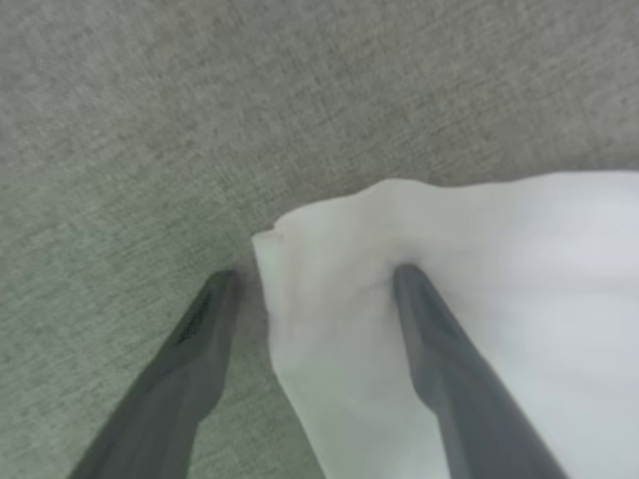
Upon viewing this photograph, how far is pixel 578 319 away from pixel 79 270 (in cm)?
9.9

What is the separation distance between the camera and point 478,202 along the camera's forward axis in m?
0.08

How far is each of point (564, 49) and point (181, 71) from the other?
67 mm

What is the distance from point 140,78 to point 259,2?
0.02 metres

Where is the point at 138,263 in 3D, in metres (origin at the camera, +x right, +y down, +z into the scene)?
(-0.034, 0.004, 0.083)

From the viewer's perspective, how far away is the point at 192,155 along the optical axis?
78 millimetres

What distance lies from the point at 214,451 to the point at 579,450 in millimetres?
83

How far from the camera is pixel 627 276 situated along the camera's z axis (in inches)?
3.15

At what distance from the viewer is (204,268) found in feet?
0.28

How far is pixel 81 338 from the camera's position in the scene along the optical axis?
87mm

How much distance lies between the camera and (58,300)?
0.09m

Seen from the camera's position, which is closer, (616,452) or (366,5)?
(366,5)

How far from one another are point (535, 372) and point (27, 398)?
4.23 inches

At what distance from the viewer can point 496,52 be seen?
7.3 centimetres

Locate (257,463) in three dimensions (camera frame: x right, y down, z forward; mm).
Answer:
(-14, 50, 95)

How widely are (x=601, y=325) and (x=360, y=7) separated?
0.08m

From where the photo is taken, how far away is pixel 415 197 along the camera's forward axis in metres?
0.08

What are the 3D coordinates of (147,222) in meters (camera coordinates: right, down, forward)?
(-0.032, -0.003, 0.081)

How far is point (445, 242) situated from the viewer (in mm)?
83
